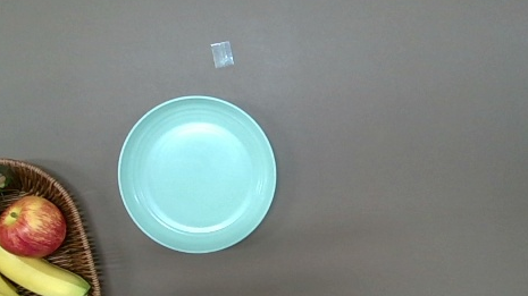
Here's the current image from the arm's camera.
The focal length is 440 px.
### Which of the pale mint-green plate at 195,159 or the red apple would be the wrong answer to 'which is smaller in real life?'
the pale mint-green plate

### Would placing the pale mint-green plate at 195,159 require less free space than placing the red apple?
no

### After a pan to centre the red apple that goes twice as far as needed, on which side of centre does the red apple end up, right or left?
right

